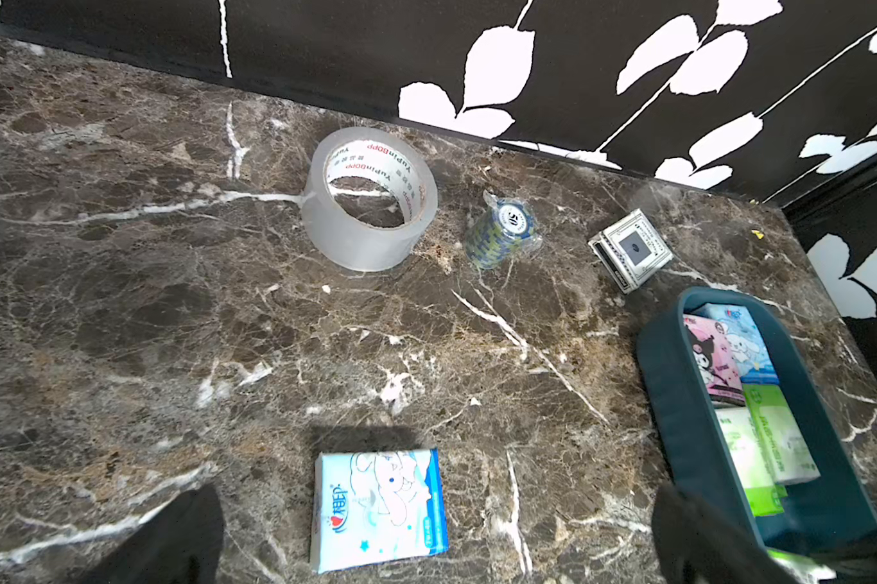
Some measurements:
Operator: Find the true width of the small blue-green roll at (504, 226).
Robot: 3.9 cm
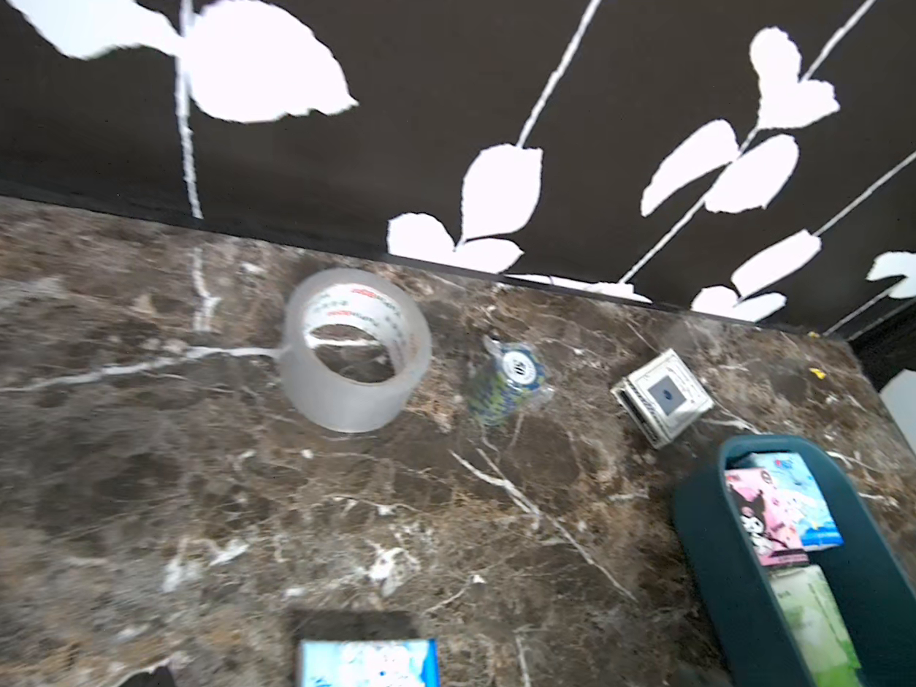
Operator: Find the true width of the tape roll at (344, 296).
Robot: 9.4 cm
